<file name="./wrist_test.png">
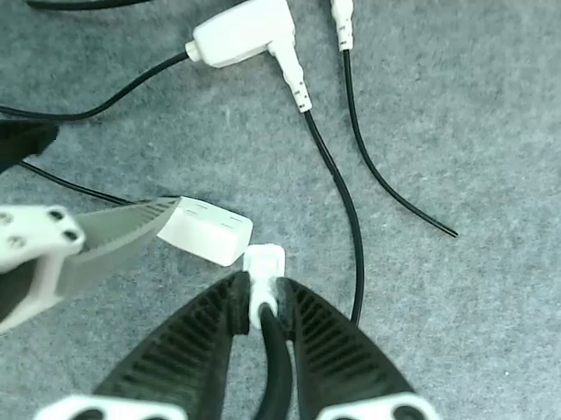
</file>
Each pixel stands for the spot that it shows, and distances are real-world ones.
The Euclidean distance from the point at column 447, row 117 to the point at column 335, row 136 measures 6.1 cm.
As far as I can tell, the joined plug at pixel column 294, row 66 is 19.9 cm from the camera.
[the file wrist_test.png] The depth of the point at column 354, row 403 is 7.7 cm.
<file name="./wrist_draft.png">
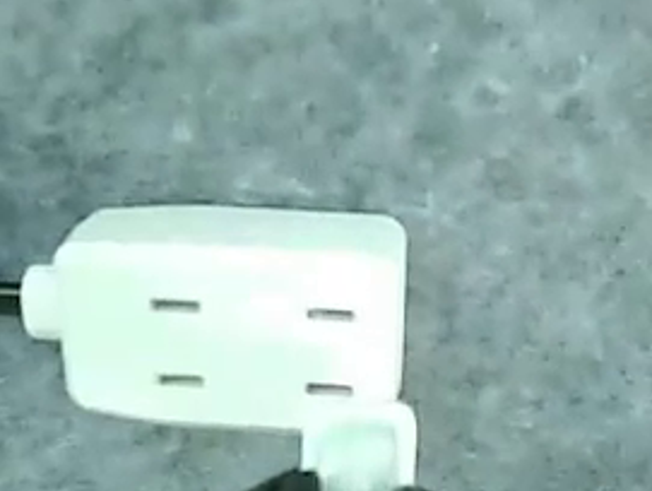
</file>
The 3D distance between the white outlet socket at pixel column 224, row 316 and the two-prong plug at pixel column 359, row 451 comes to 2.7 cm.
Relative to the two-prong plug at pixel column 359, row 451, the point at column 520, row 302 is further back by 2.4 cm.
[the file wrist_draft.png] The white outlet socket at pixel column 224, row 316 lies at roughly 15.2 cm from the camera.
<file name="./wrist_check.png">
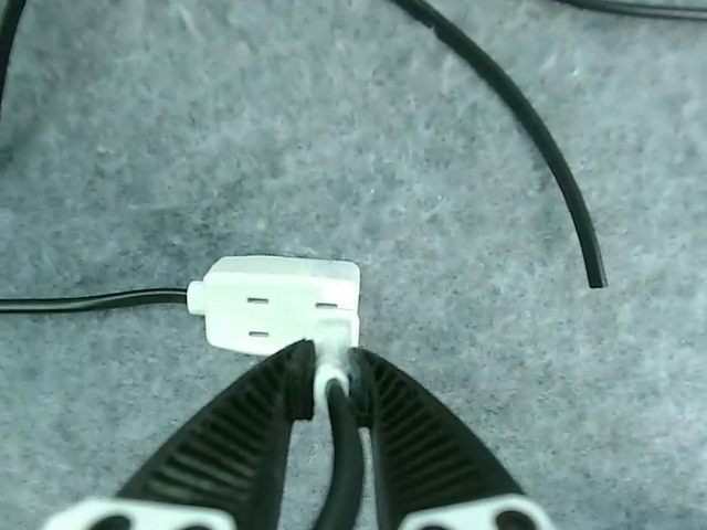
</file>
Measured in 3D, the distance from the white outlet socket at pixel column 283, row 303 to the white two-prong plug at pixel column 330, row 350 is 2.9 cm.
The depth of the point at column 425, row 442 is 9.4 cm.
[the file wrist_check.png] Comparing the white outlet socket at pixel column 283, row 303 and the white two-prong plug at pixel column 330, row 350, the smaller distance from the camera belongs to the white two-prong plug.
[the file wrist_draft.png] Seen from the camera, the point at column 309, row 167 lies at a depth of 16.1 cm.
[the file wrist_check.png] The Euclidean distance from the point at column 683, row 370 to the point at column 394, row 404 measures 12.7 cm.
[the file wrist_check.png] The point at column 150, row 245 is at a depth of 16.5 cm.
